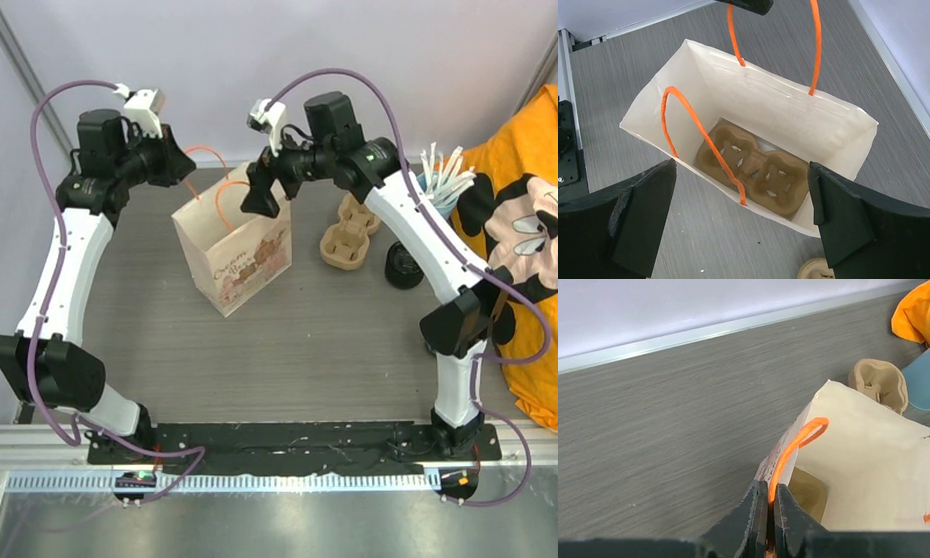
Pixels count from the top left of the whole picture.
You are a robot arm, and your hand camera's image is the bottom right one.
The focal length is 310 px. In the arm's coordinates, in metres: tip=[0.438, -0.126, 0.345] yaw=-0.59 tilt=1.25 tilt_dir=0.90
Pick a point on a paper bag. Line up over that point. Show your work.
Paper bag: at (876, 472)
Where the gripper would land: (714, 539)
Gap right in the image ≈ 0.142 m
Gap up in the image ≈ 0.053 m
Image right, in the arm's axes = (cos(yaw), sin(yaw)) = (cos(-0.59), sin(-0.59)) = (0.831, -0.556)
Image up, in the arm's axes = (-sin(yaw), cos(yaw)) = (0.556, 0.831)
Move = gap right × image right + gap up × image up = 0.142 × (0.831, -0.556) + 0.053 × (0.556, 0.831) = (0.147, -0.035) m
New position = tip + move = (0.438, -0.126) + (0.147, -0.035) = (0.585, -0.161) m
Distance to move = √(0.147² + (-0.035)²) = 0.151 m
Lined up to begin with (within 0.02 m)? 0.151 ≥ 0.02, so no
